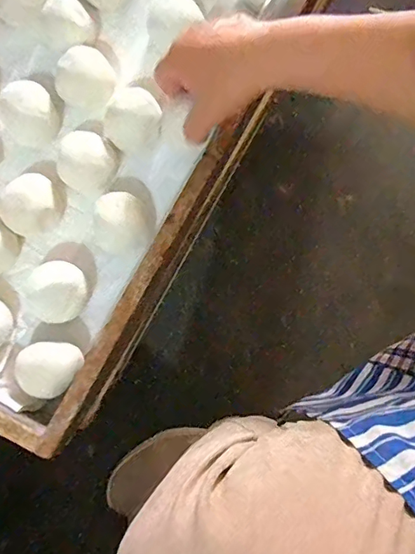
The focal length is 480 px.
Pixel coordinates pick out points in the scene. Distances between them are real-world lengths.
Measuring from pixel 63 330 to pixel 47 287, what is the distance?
0.169 ft

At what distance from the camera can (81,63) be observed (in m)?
0.467

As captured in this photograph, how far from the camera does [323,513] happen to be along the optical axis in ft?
0.647

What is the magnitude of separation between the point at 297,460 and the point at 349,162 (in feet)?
1.907

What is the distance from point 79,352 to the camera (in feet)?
1.418

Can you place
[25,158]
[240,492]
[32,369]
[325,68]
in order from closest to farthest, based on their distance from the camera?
[240,492]
[325,68]
[32,369]
[25,158]

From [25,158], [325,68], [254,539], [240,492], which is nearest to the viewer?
[254,539]

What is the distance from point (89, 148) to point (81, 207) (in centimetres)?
6.0

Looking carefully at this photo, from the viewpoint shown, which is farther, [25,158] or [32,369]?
[25,158]

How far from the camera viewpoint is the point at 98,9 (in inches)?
19.99

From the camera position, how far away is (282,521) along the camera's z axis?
0.192 metres

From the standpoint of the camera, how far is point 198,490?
0.217 m

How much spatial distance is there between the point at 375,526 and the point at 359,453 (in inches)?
1.84

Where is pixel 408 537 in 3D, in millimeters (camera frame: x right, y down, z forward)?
(85, 110, 203)

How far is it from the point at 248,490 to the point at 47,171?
14.84 inches

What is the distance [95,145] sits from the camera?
17.71 inches

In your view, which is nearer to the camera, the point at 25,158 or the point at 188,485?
the point at 188,485

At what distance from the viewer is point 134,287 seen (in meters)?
0.400

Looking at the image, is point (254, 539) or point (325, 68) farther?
point (325, 68)

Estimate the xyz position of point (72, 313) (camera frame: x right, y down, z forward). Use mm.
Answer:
(-121, 33, 430)

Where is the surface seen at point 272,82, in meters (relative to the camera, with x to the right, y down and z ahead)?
(0.048, -0.144, 0.363)

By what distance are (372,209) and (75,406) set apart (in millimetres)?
535

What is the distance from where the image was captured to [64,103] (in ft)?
1.585
